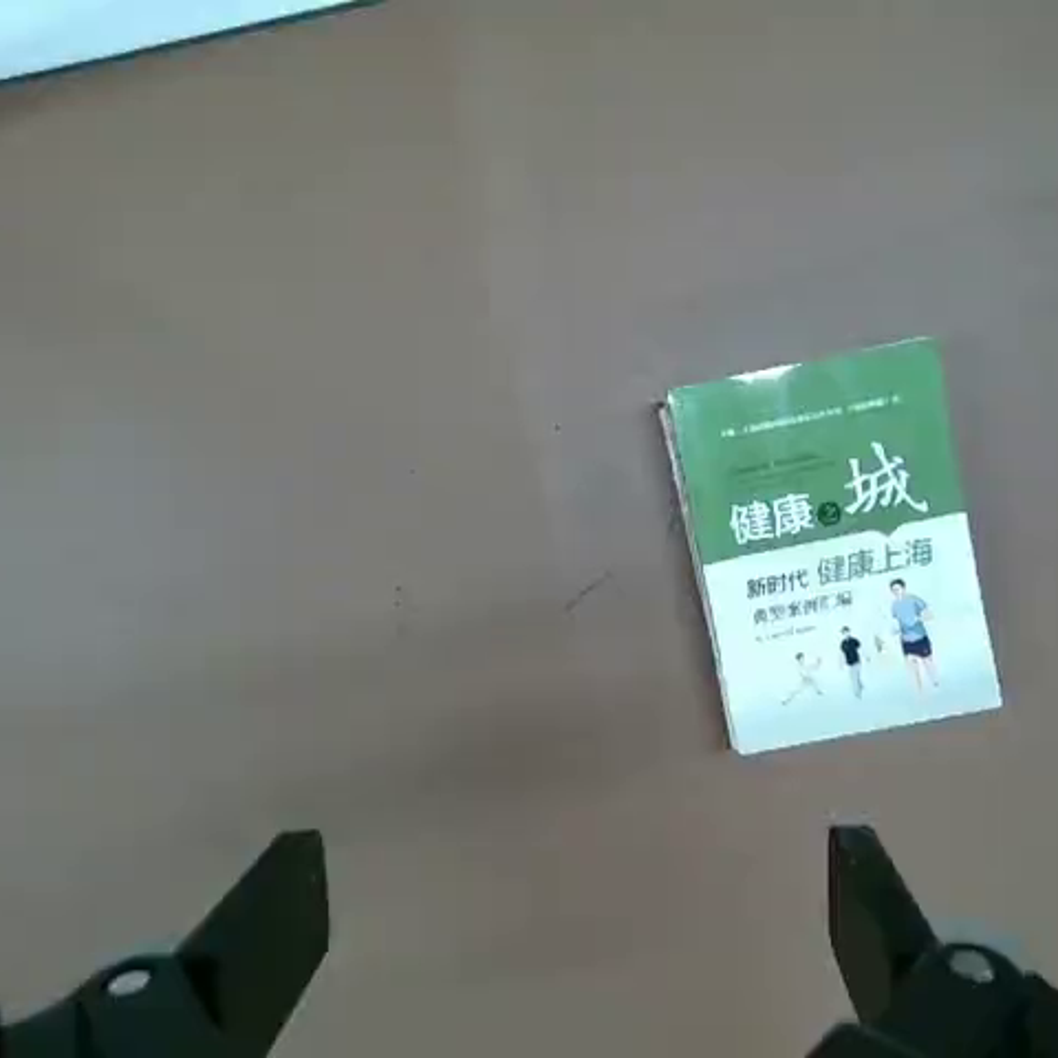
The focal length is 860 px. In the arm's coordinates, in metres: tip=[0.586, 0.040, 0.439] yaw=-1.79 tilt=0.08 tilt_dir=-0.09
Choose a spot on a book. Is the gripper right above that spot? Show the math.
Book: pixel (816, 474)
Spot straight below the gripper: (627, 588)
Offset right in the image ≈ 0.121 m
Offset up in the image ≈ 0.075 m
Image right, in the arm's axes = (cos(yaw), sin(yaw)) = (cos(-1.79), sin(-1.79)) = (-0.217, -0.976)
Image up, in the arm's axes = (-sin(yaw), cos(yaw)) = (0.976, -0.217)
Move = offset right × image right + offset up × image up = 0.121 × (-0.217, -0.976) + 0.075 × (0.976, -0.217) = (0.047, -0.134) m
Target = tip + move = (0.586, 0.040) + (0.047, -0.134) = (0.633, -0.094) m
Distance to move = √(0.047² + (-0.134)²) = 0.142 m
Lined up (within 0.02 m)? 0.142 ≥ 0.02, so no
